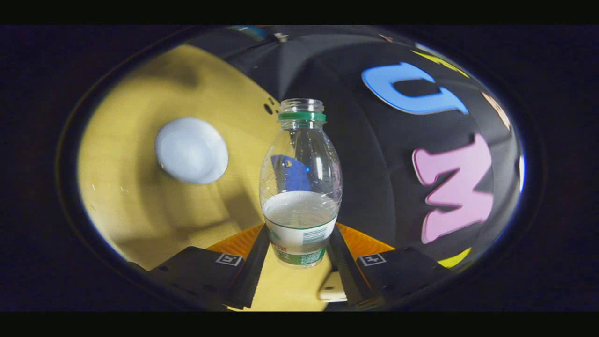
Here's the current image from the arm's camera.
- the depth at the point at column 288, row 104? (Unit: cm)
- ~8.9 cm
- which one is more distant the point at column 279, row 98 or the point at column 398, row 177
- the point at column 279, row 98
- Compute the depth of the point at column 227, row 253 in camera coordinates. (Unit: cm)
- ~7.8 cm
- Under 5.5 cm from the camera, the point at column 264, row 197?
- nope
